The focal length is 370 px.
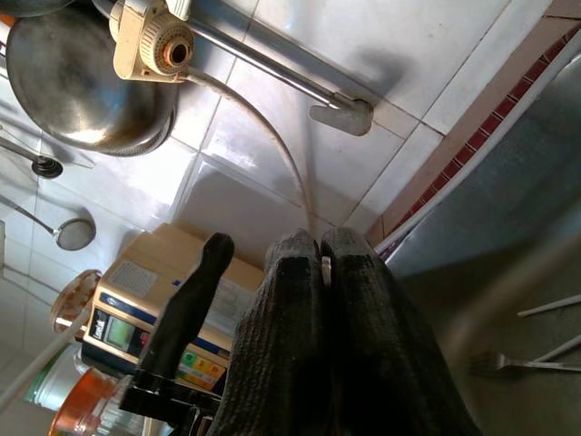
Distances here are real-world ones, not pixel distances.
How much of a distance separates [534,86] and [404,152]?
17.0 centimetres

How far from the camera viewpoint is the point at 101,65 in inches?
15.03

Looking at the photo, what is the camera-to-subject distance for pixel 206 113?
50.6 centimetres

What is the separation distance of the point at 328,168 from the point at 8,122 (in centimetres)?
51.7

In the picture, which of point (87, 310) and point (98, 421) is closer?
point (98, 421)

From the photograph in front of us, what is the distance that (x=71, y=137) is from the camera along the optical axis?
0.414 metres

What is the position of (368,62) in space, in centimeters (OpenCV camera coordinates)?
(9.3, -17.7, 43.1)

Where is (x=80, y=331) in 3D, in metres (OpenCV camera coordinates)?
(-0.331, 0.191, 0.573)

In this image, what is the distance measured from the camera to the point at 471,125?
15.87 inches

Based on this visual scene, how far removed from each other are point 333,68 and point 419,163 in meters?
0.164

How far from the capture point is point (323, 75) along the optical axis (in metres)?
0.445

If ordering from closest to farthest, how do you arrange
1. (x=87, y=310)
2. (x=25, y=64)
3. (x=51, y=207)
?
(x=25, y=64) → (x=87, y=310) → (x=51, y=207)

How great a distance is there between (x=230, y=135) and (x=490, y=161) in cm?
32.8

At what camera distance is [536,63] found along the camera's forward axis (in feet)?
1.109

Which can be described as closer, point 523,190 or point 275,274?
point 275,274

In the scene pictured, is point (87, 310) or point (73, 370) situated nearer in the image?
point (87, 310)

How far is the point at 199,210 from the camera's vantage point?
591 mm

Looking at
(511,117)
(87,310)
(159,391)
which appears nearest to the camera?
(159,391)

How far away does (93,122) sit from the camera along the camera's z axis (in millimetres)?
407

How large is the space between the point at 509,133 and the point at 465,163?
0.160ft

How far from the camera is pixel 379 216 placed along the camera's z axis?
526 millimetres

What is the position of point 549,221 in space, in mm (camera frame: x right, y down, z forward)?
(274, 10, 380)

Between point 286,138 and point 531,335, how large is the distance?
0.364 m
